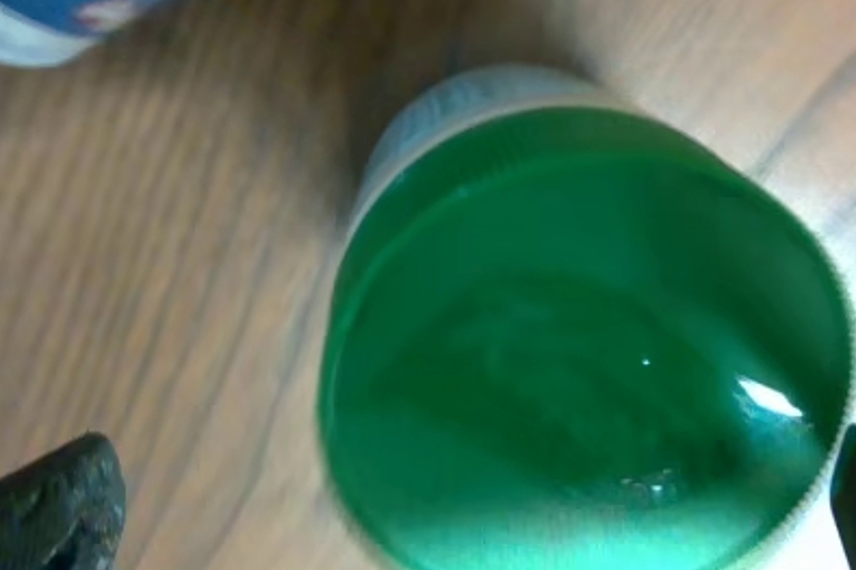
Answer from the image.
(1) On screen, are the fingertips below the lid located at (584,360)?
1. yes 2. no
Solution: 1
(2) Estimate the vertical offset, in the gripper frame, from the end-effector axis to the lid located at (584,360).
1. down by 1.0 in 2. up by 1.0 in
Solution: 2
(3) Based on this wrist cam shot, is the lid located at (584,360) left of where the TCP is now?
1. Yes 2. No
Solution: 2
